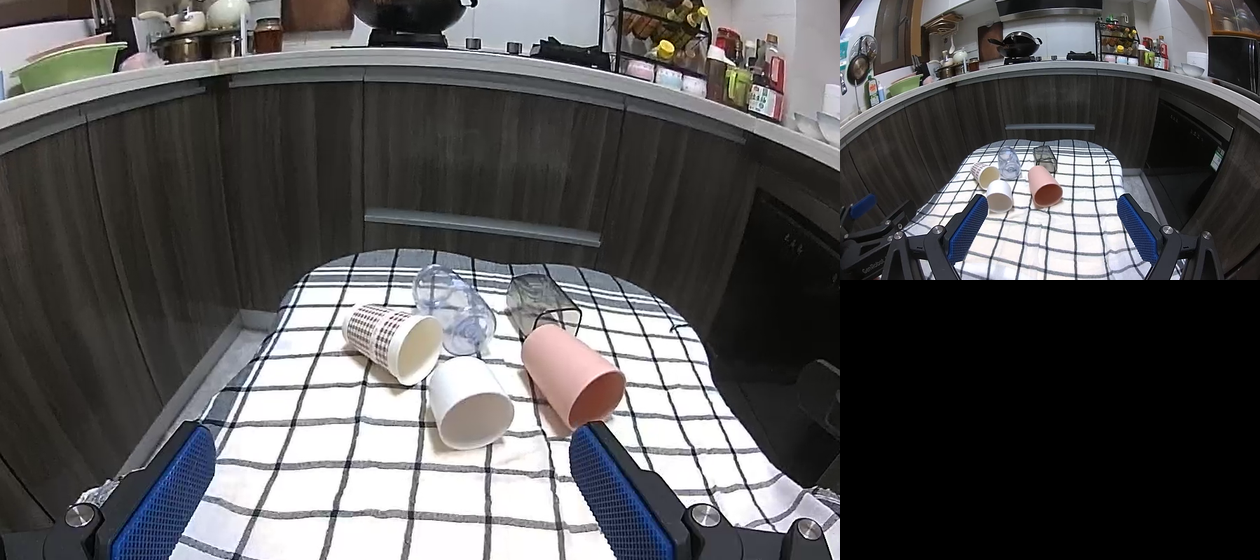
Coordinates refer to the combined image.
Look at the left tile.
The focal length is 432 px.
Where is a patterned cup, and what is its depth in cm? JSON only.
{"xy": [392, 343], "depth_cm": 41.5}
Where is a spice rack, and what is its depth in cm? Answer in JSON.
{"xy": [657, 24], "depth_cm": 94.8}
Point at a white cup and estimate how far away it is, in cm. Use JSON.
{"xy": [469, 413], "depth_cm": 34.8}
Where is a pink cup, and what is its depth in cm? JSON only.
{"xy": [573, 378], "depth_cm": 36.7}
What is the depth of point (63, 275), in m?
0.564
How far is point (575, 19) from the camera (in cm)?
113.3
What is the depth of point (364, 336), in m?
0.445
